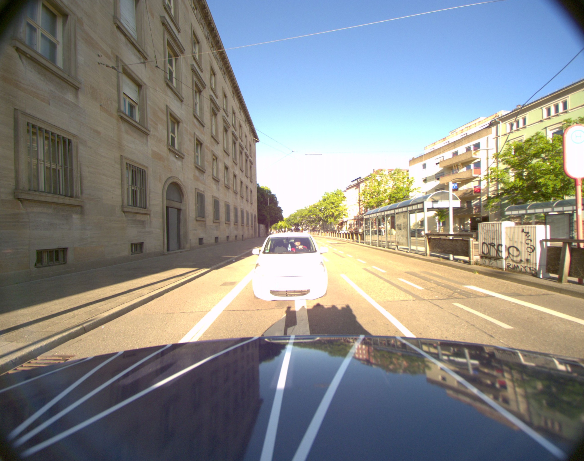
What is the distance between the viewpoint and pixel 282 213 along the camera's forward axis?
70416 mm

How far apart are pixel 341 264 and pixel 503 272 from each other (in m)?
5.24

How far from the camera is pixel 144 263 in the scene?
386 inches

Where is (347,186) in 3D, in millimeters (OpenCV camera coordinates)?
(18253, -15279, 68410)

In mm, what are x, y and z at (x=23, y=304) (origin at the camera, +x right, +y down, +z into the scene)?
(-5932, 1574, 4506)

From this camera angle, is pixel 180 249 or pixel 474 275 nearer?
pixel 474 275

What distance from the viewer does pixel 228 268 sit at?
965cm

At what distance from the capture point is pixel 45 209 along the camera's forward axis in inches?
242

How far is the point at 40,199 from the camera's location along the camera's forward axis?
5946 mm

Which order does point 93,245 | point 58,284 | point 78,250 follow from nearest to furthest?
point 58,284
point 78,250
point 93,245

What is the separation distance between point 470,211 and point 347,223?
40678 mm

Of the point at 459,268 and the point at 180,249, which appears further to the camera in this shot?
the point at 180,249

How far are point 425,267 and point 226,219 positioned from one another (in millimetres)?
19990

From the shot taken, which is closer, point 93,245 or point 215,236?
point 93,245

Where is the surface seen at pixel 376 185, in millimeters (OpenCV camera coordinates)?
(16653, -9472, 41204)

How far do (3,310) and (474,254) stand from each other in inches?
484

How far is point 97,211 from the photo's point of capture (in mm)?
7784

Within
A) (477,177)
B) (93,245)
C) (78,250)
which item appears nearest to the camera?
(78,250)

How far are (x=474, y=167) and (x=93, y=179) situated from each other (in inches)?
1687

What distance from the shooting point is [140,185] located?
398 inches

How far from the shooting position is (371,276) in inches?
275

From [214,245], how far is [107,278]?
39.8 feet

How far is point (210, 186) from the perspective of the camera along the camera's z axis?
60.3 feet
